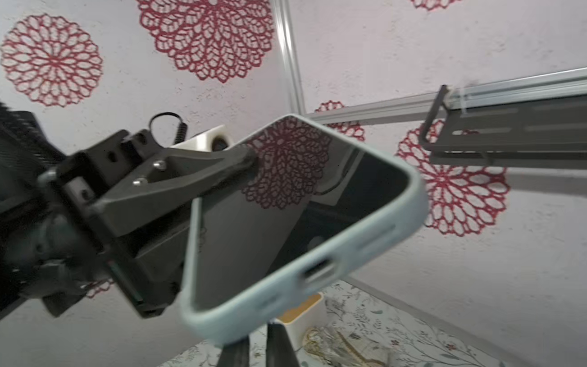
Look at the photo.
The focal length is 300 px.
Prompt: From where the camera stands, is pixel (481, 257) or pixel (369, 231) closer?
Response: pixel (369, 231)

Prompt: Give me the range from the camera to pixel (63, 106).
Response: approx. 55.7 cm

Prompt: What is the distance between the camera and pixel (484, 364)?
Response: approx. 55.2 cm

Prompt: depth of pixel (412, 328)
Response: approx. 65.1 cm

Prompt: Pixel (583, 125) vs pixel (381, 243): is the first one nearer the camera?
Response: no

